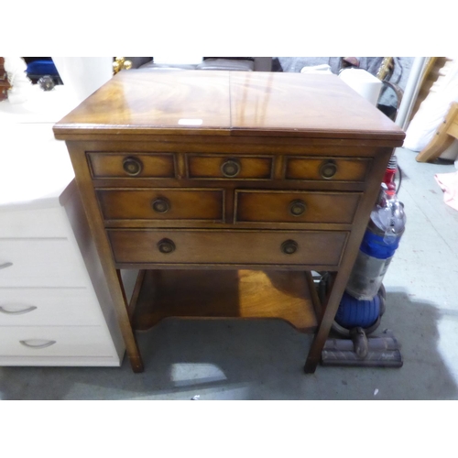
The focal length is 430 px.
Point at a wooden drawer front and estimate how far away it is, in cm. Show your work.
Position in the image: (227, 246)
Edge pixels: (112, 246), (343, 248)
Span in pixels = √((343 - 112)² + (248 - 246)²) = 231 px
True span ≈ 51.8 cm
Depth = focal length × true span / span in pixels = 430 × 51.8 / 231 = 96.4 cm
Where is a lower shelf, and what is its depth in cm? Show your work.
Position in the image: (223, 296)
Edge pixels: (133, 296), (310, 298)
Span in pixels = √((310 - 133)² + (298 - 296)²) = 177 px
True span ≈ 51.9 cm
Depth = focal length × true span / span in pixels = 430 × 51.9 / 177 = 126.1 cm
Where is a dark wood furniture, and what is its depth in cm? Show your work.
Position in the image: (227, 190)
Edge pixels: (79, 185), (376, 193)
Span in pixels = √((376 - 79)² + (193 - 185)²) = 297 px
True span ≈ 62.5 cm
Depth = focal length × true span / span in pixels = 430 × 62.5 / 297 = 90.5 cm
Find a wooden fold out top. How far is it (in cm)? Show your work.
Position in the image: (227, 107)
Edge pixels: (59, 121), (403, 132)
Span in pixels = √((403 - 59)² + (132 - 121)²) = 344 px
True span ≈ 71.2 cm
Depth = focal length × true span / span in pixels = 430 × 71.2 / 344 = 89.0 cm
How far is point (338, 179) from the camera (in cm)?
87.7
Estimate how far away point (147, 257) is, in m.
0.98
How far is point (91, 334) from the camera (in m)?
1.18
